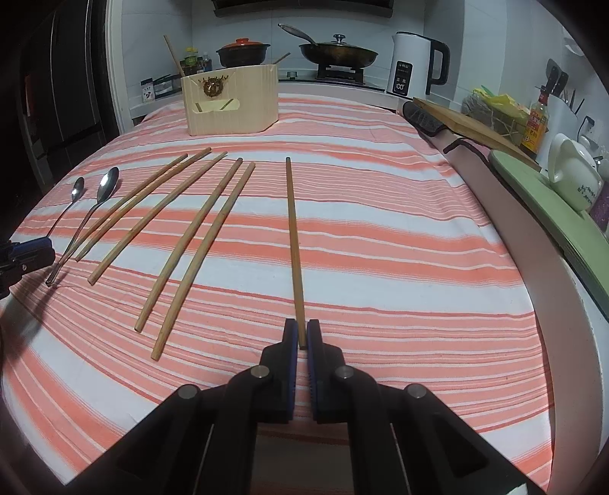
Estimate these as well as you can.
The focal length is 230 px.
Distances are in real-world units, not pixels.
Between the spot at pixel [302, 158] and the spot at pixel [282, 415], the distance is 281mm.
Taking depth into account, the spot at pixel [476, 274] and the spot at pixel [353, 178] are 162mm apart.
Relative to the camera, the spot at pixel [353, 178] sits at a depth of 244mm.
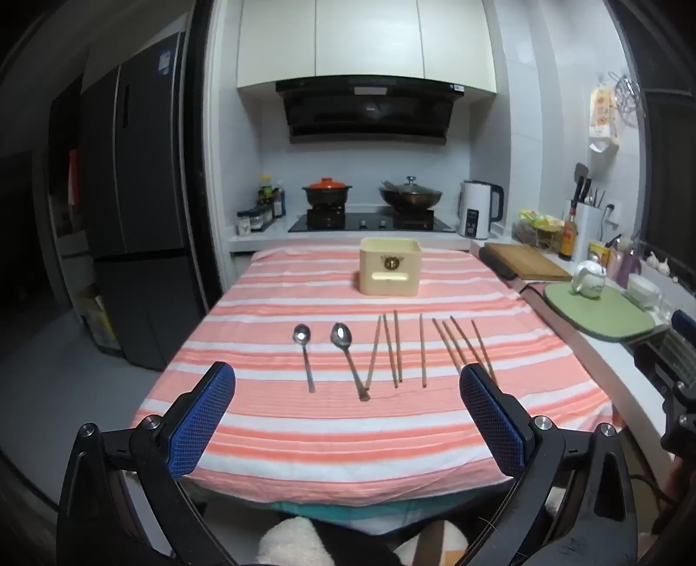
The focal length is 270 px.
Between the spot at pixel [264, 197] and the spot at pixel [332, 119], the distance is 564mm.
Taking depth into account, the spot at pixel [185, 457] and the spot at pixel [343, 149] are 1612mm apart.
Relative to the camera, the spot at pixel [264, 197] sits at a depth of 1386mm.
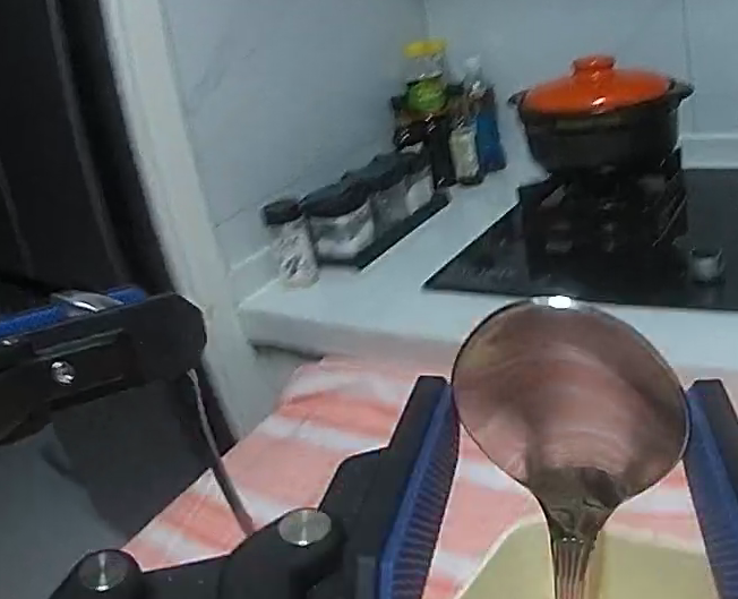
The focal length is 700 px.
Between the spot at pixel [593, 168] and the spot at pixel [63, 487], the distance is 1976mm.
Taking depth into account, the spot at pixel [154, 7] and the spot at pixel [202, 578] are 820mm apart.
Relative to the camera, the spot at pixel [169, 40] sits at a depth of 801mm.
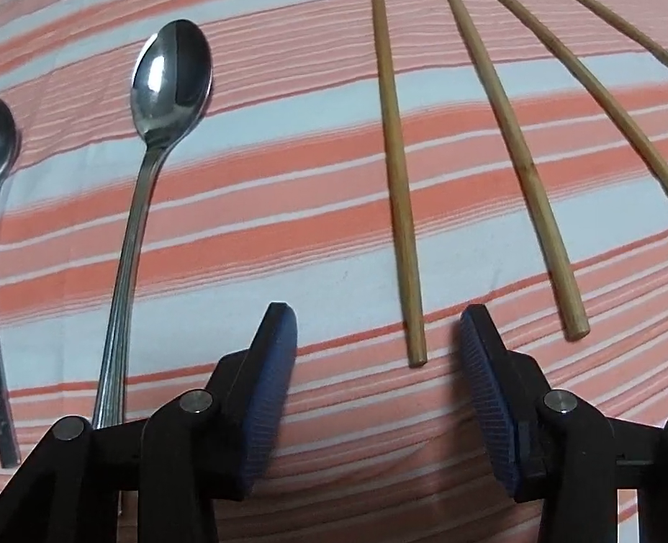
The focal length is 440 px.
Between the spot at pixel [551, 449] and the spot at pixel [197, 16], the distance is 262mm.
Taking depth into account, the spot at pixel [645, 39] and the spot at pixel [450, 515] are 269mm apart.
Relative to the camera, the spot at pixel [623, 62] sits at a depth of 181mm.
